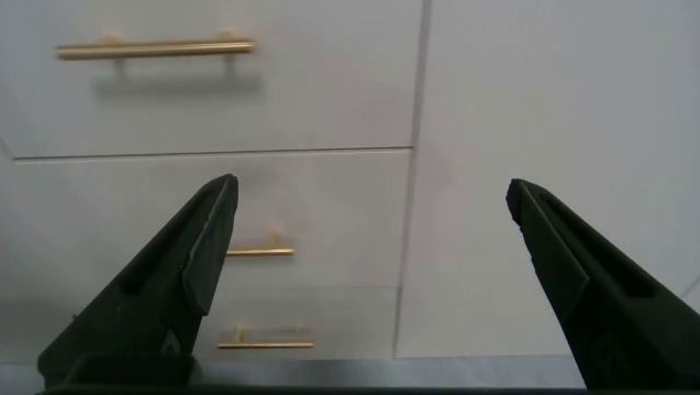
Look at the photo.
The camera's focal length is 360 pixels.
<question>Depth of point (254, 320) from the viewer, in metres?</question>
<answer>Approximately 0.497m</answer>
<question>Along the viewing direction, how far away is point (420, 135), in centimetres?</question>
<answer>Approximately 30.6cm</answer>
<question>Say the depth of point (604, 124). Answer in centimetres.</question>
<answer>Approximately 30.0cm</answer>
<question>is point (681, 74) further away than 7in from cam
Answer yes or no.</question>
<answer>Yes</answer>
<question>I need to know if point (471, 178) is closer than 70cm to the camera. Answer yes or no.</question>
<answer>Yes</answer>
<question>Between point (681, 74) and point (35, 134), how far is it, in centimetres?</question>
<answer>Approximately 52.2cm</answer>
